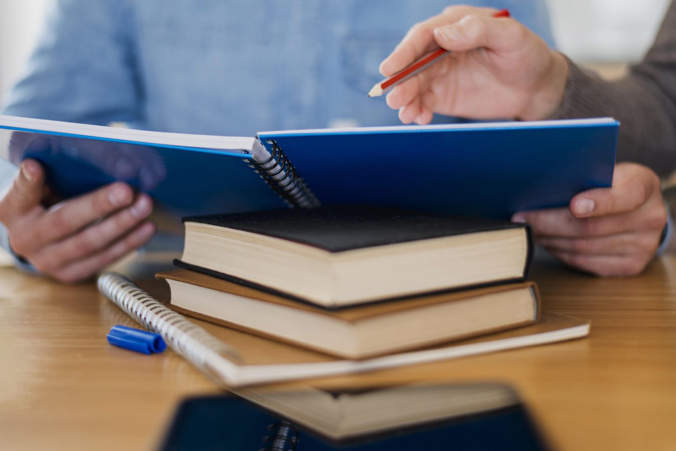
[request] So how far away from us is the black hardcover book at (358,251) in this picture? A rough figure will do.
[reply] 41 cm
